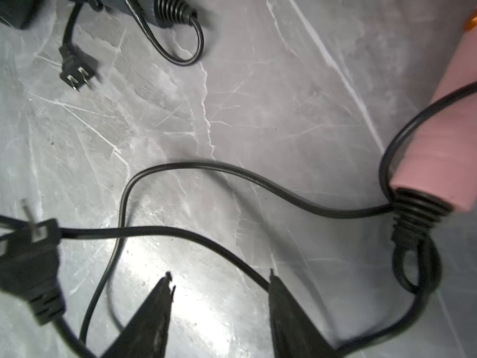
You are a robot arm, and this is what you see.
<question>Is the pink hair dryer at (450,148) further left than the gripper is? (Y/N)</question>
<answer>N</answer>
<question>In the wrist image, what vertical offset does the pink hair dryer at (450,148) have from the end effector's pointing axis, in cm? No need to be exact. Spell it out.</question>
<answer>up: five centimetres</answer>
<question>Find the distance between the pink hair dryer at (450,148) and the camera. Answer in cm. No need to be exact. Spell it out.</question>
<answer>ten centimetres</answer>
